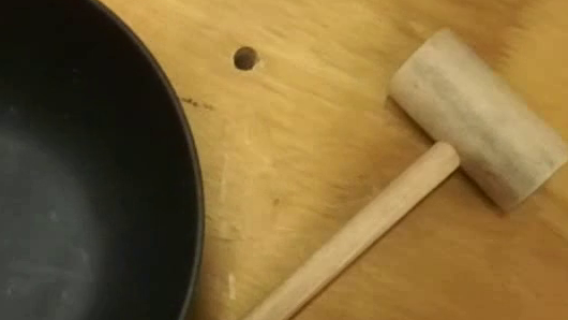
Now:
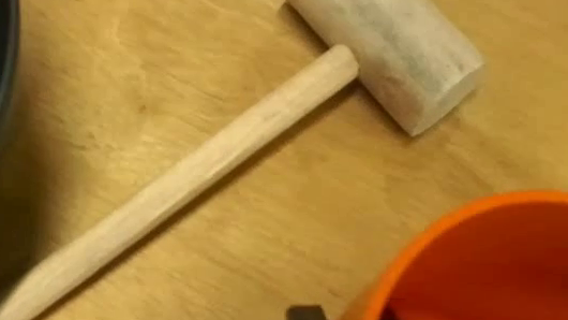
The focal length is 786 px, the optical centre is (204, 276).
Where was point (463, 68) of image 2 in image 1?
[553, 164]
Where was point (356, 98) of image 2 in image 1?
[457, 178]
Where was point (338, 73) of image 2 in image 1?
[443, 167]
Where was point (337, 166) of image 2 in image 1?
[443, 240]
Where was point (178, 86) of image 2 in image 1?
[303, 179]
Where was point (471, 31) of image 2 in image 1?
[554, 106]
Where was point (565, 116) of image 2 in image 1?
out of view
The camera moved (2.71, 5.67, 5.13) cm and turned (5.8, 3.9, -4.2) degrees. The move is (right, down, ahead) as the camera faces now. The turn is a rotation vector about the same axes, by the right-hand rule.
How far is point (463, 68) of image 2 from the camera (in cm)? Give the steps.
Match in image 1: (553, 164)
Lens distortion: small
With the camera's turn undone = (553, 164) rotated by (-5.8, -3.9, 4.2) degrees = (492, 269)
Parallax in y = 269 − 68 = 201 px
Pixels from centre = 269 − 276 = -7 px
Depth = (focal length × move down − pixels from centre × move ahead) ÷ parallax = (786 × 5.67 − (-7) × 5.13) ÷ 201 = (4456.62 − (-35.91)) ÷ 201 = 4492.53 ÷ 201 = 22.4 cm
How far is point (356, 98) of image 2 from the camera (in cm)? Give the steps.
Match in image 1: (457, 178)
Lens distortion: small
With the camera's turn undone = (457, 178) rotated by (-5.8, -3.9, 4.2) degrees = (401, 275)
Parallax in y = 275 − 98 = 177 px
Pixels from centre = 275 − 276 = -1 px
Depth = (focal length × move down − pixels from centre × move ahead) ÷ parallax = (786 × 5.67 − (-1) × 5.13) ÷ 177 = (4456.62 − (-5.13)) ÷ 177 = 4461.75 ÷ 177 = 25.2 cm
